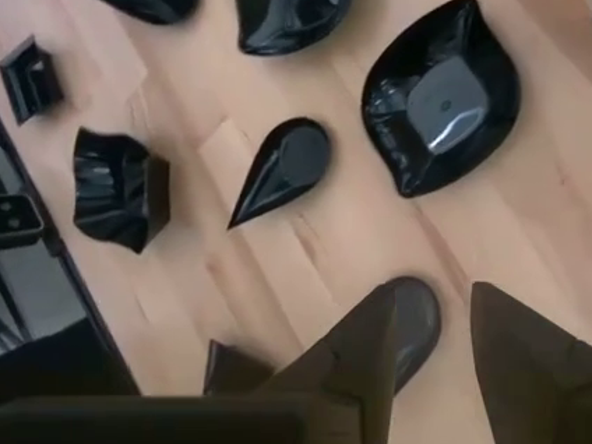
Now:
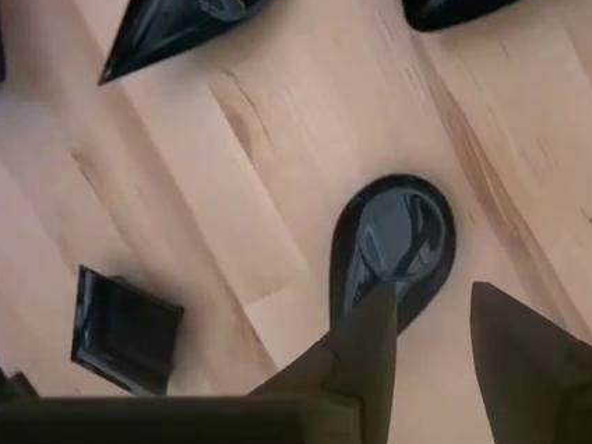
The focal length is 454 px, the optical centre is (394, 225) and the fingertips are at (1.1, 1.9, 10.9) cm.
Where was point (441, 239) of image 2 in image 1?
[432, 314]
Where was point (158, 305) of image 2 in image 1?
[259, 365]
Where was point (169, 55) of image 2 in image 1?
[269, 209]
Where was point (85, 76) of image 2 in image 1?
[220, 224]
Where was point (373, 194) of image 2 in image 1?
[389, 288]
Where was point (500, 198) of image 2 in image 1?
[469, 288]
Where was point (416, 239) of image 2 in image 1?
[417, 314]
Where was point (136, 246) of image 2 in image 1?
[244, 326]
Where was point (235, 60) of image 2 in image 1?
[305, 208]
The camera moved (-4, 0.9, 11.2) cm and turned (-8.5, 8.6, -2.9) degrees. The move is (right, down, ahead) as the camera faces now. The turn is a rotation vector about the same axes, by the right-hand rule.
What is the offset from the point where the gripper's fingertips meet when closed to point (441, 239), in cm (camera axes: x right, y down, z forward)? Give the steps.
Same point in image 1: (432, 314)
Lens distortion: small
With the camera's turn undone = (432, 314) rotated by (8.5, -8.6, 2.9) degrees = (361, 245)
Disparity in x = 361 - 441 = -80 px
Pixels from centre = 361 - 394 = -33 px
Depth = (focal length * move right - pixels from centre * move ahead) / disparity = (454 * (-4) - (-33) * 11.2) / (-80) = (-1816 - (-369.6)) / (-80) = -1446.4 / (-80) = 18.1 cm
Right of the camera = (x - centre x) * depth / focal length = (441 - 394) * 18.1 / 454 = 1.9 cm
Down from the camera = (y - centre y) * depth / focal length = (239 - 225) * 18.1 / 454 = 0.6 cm
From the fingertips = (right, down, depth) - fingertips = (1.9, 0.6, 18.1) - (1.1, 1.9, 10.9) = (0.8, -1.3, 7.2) cm
Would closing now pinch that exact spot? no
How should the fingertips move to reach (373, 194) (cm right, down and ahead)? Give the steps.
Same point in image 1: (389, 288)
Lens distortion: small
With the camera's turn undone = (389, 288) rotated by (8.5, -8.6, 2.9) degrees = (319, 218)
Disparity in x = 319 - 373 = -54 px
Pixels from centre = 319 - 394 = -75 px
Depth = (focal length * move right - pixels from centre * move ahead) / disparity = (454 * (-4) - (-75) * 11.2) / (-54) = (-1816 - (-840)) / (-54) = -976 / (-54) = 18.1 cm
Right of the camera = (x - centre x) * depth / focal length = (373 - 394) * 18.1 / 454 = -0.8 cm
Down from the camera = (y - centre y) * depth / focal length = (194 - 225) * 18.1 / 454 = -1.2 cm
From the fingertips = (right, down, depth) - fingertips = (-0.8, -1.2, 18.1) - (1.1, 1.9, 10.9) = (-1.9, -3.1, 7.2) cm
Would closing now pinch that exact spot? no
